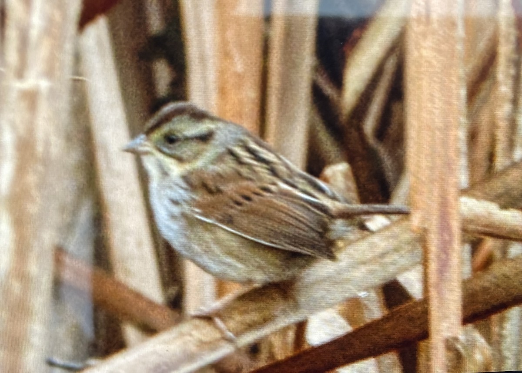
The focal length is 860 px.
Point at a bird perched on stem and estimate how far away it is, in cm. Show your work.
Location: (237, 198)
Endpoints: (132, 140), (333, 253)
Size in the image = sqrt((333 - 132)^2 + (253 - 140)^2) = 231 px
Physical size ≈ 10.0 cm
Depth = focal length * physical size / size in the image = 860 * 10.0 / 231 = 37.2 cm
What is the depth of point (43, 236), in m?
0.318
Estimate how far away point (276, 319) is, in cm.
37.1
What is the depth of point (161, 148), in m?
0.365
